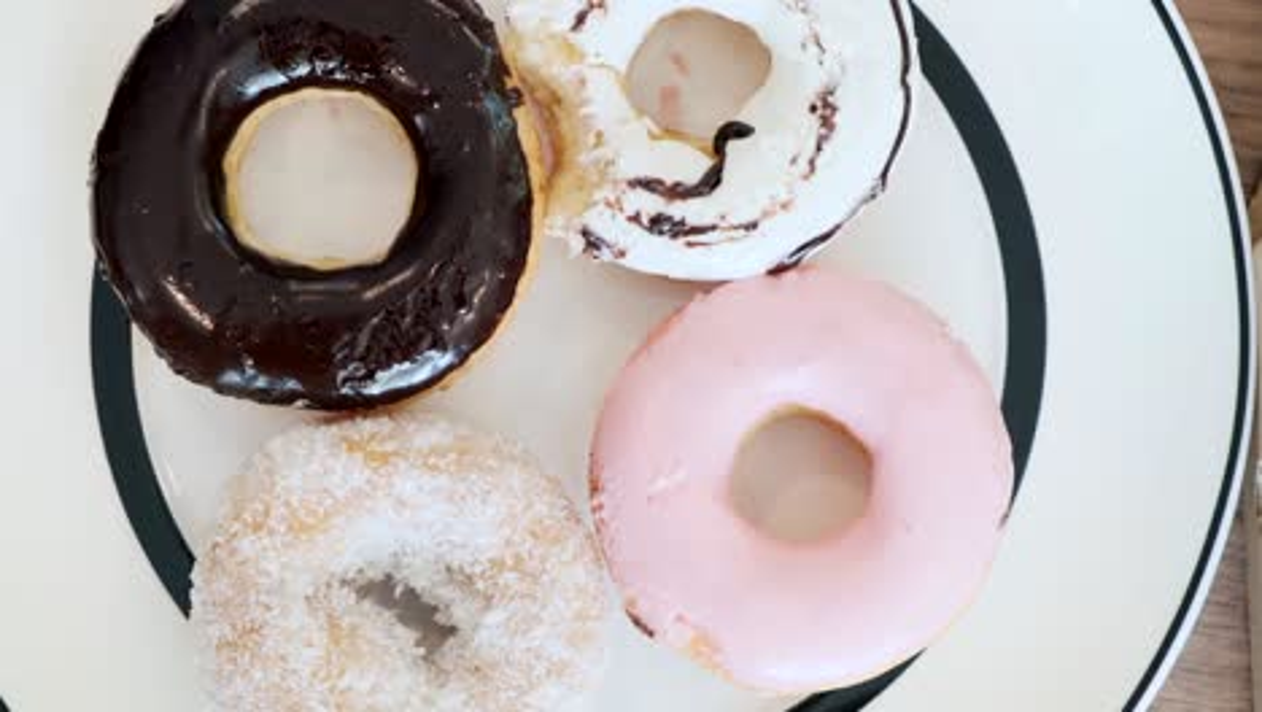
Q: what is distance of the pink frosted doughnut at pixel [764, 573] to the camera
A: approx. 48.1 centimetres
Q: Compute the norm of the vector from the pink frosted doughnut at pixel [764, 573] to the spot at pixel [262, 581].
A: approx. 9.7 centimetres
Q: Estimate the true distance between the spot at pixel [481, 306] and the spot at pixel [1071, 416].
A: approx. 12.8 centimetres
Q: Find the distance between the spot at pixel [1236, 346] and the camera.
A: approx. 50.7 centimetres
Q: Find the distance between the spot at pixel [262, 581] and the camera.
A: approx. 47.9 centimetres
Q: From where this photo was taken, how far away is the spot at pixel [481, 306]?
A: approx. 47.7 centimetres
